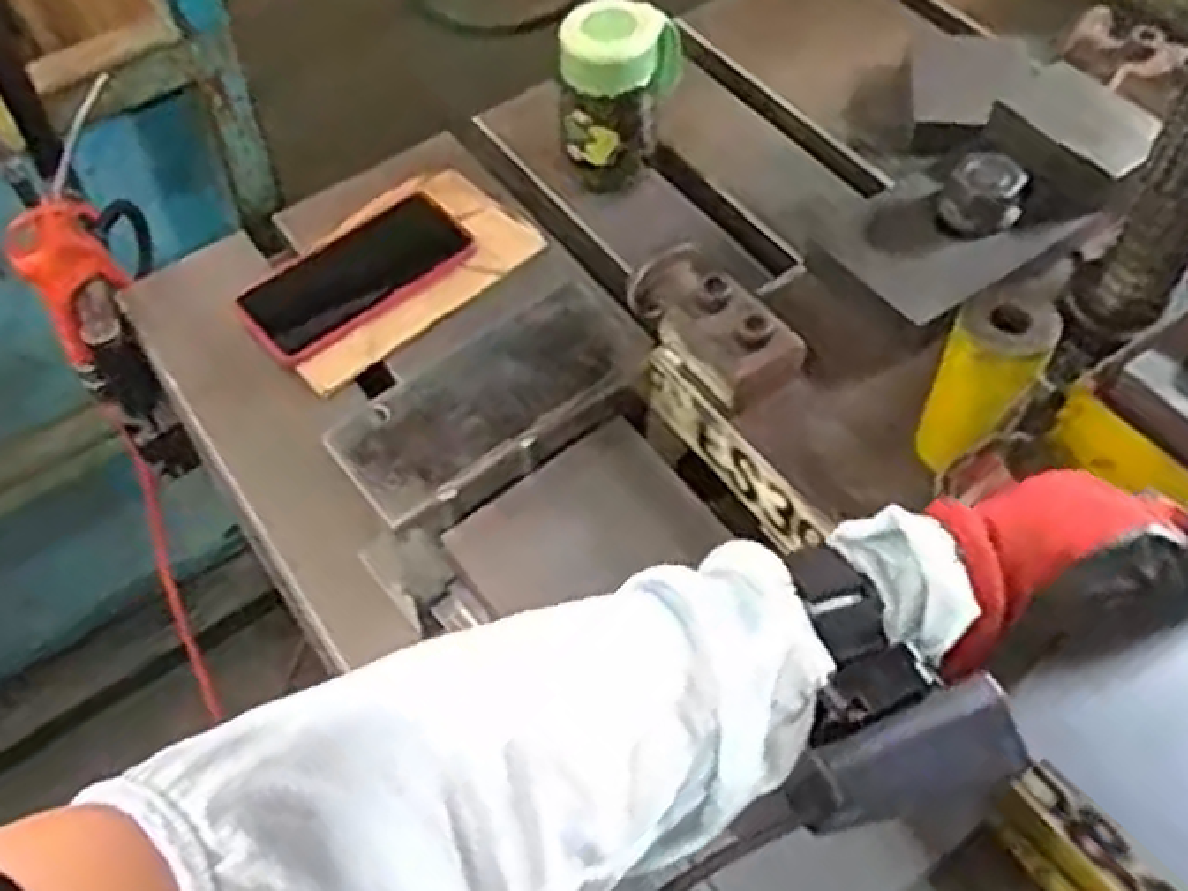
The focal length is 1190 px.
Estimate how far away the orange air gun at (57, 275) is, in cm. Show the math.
Opposite edges: (8, 223), (93, 363)
Actual size across the view: about 11.7 cm
Apparent size = sqrt((93 - 8)^2 + (363 - 223)^2) = 164 px
Depth = focal length * actual size / apparent size = 1190 * 11.7 / 164 = 84.9 cm
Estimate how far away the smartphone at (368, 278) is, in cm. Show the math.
Opposite edges: (261, 334), (450, 215)
Actual size across the view: about 15.7 cm
Apparent size = sqrt((450 - 261)^2 + (334 - 215)^2) = 223 px
Depth = focal length * actual size / apparent size = 1190 * 15.7 / 223 = 83.8 cm
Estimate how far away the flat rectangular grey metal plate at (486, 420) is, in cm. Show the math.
Opposite edges: (360, 493), (625, 315)
Actual size across the view: about 16.6 cm
Apparent size = sqrt((625 - 360)^2 + (493 - 315)^2) = 319 px
Depth = focal length * actual size / apparent size = 1190 * 16.6 / 319 = 61.9 cm
